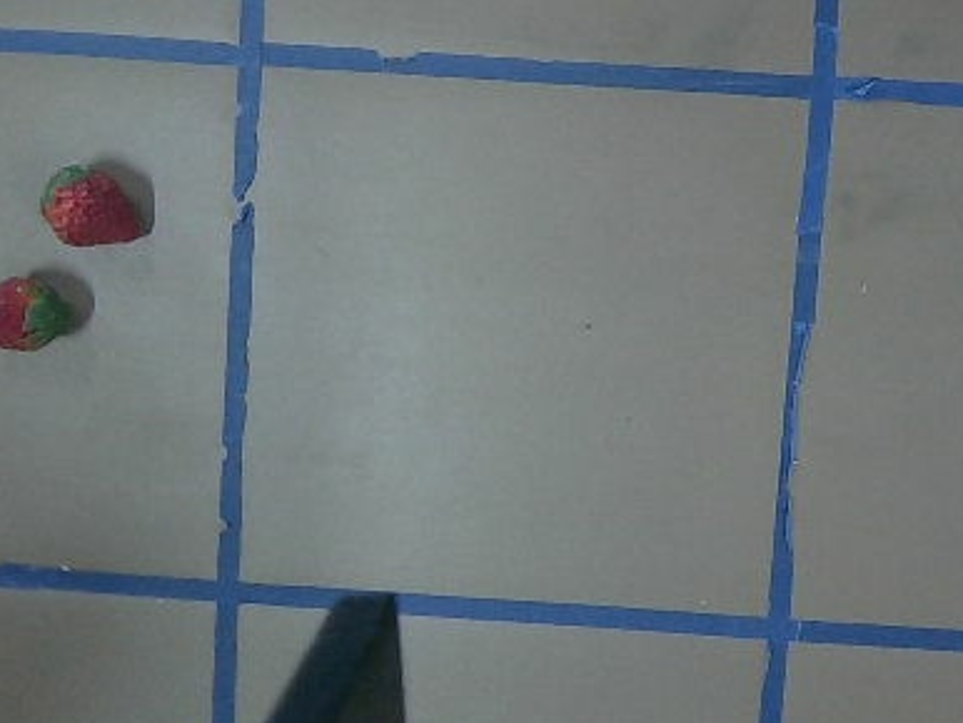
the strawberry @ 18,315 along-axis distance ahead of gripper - 0.310 m
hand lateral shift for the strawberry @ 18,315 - 0.277 m left
